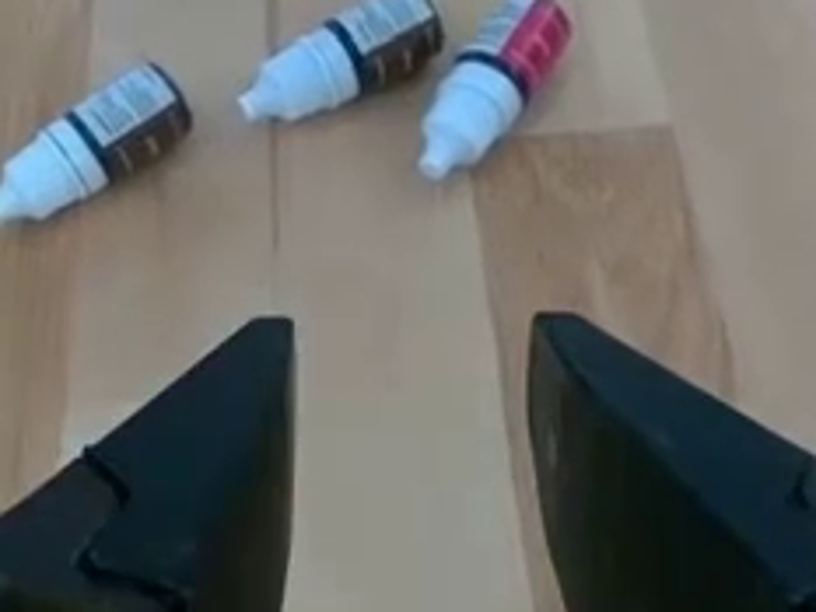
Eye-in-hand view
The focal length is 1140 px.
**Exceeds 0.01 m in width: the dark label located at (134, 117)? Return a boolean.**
True

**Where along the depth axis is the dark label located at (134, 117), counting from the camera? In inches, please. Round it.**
The camera is 10 in from the dark label located at (134, 117).

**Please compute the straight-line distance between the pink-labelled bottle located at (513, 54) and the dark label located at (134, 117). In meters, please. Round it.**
About 0.08 m apart.

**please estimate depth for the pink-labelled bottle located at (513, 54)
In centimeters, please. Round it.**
25 cm from the camera.

